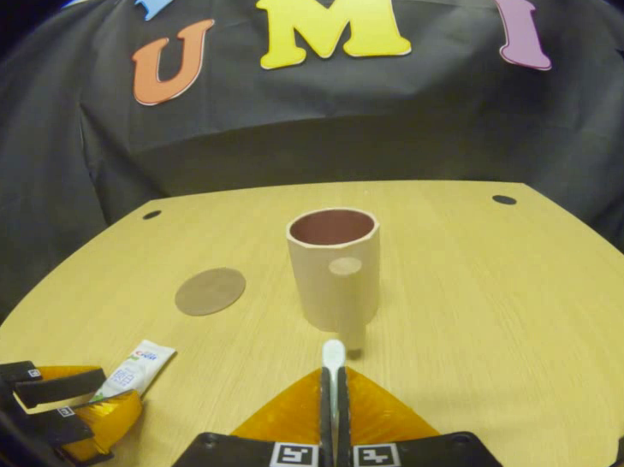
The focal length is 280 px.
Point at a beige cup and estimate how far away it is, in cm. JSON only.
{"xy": [333, 236], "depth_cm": 26.4}
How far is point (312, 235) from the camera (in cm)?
25.6
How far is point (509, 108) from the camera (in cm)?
45.0
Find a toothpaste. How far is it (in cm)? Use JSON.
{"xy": [135, 373], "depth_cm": 16.8}
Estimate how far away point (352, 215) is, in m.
0.247
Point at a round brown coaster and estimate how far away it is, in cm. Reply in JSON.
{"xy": [211, 289], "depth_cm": 31.1}
